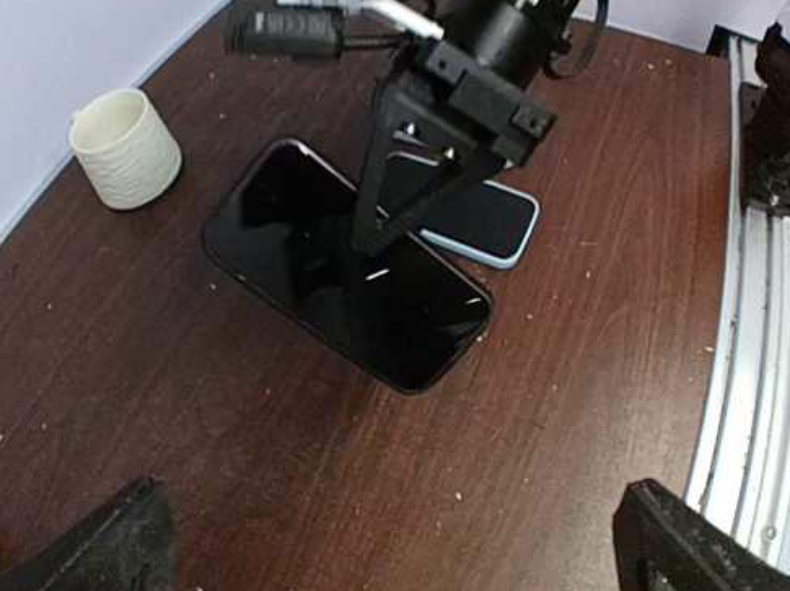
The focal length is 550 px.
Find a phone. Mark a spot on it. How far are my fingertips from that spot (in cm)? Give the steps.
Where the fingertips would meet: pixel (396, 519), depth ≈ 9.3 cm
Phone: pixel (399, 311), depth ≈ 28.9 cm
Forward = object depth - fingertip depth = 28.9 - 9.3 = 19.6 cm
Right of the fingertips ≈ 0.4 cm
Down from the fingertips ≈ -1.2 cm
Straight-line distance = sqrt(forward^2 + right^2 + down^2) = sqrt(19.6^2 + 0.4^2 + (-1.2)^2) = 19.6 cm
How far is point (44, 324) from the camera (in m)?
0.450
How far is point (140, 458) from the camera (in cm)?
37.2
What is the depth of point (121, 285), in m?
0.468
